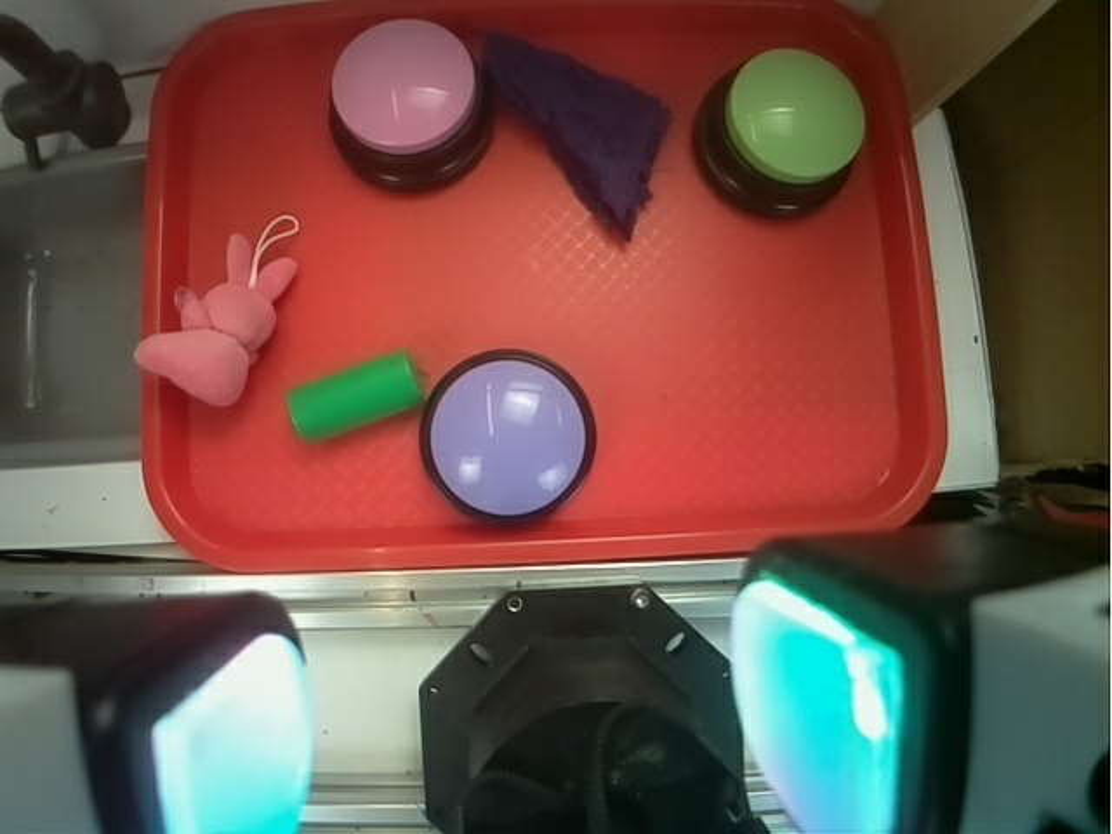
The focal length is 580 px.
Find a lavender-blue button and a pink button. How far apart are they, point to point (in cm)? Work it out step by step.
Lavender-blue button: at (508, 435), depth ≈ 26.9 cm
Pink button: at (409, 96), depth ≈ 30.2 cm
Difference across the image ≈ 19.0 cm
Depth difference = 30.2 − 26.9 = 3.3 cm
Total distance = √(difference across the image² + depth difference²) = √(19.0² + 3.3²) = 19.3 cm
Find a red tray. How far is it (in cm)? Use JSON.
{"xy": [765, 346], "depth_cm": 32.2}
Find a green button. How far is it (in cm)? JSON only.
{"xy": [786, 120], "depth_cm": 29.3}
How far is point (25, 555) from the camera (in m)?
0.311
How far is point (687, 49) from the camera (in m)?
0.330
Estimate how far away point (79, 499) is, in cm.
31.2
